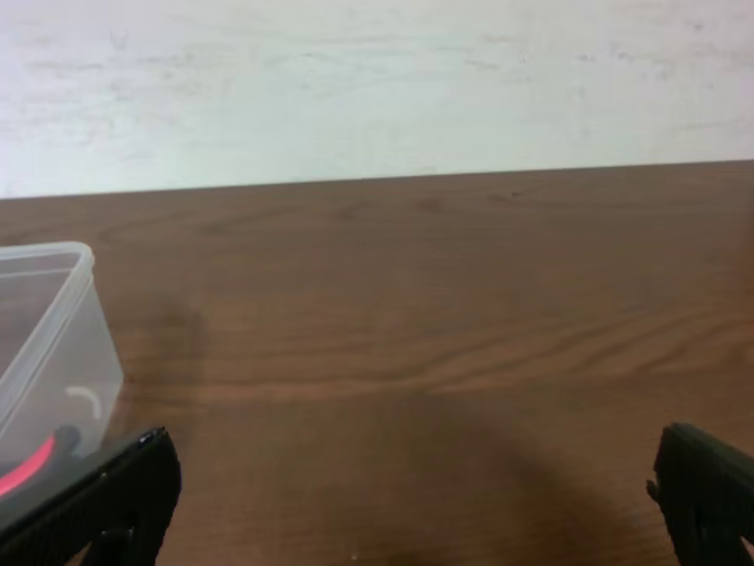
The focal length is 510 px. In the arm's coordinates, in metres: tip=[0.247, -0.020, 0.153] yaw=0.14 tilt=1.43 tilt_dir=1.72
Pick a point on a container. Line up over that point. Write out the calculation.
Container: at (22, 387)
Going straight down, the gripper lands: below the image
Offset right in the image: about -0.163 m
Offset up in the image: about 0.090 m
Image right, in the arm's axes = (cos(yaw), sin(yaw)) = (cos(0.14), sin(0.14)) = (0.990, 0.140)
Image up, in the arm's axes = (-sin(yaw), cos(yaw)) = (-0.140, 0.990)
Move = offset right * image right + offset up * image up = -0.163 * (0.990, 0.140) + 0.090 * (-0.140, 0.990) = (-0.174, 0.066) m
Target = tip + move = (0.247, -0.020) + (-0.174, 0.066) = (0.073, 0.046) m
Distance to move = sqrt((-0.174)^2 + 0.066^2) = 0.186 m
Already lined up (within 0.02 m)? 0.186 >= 0.02, so no
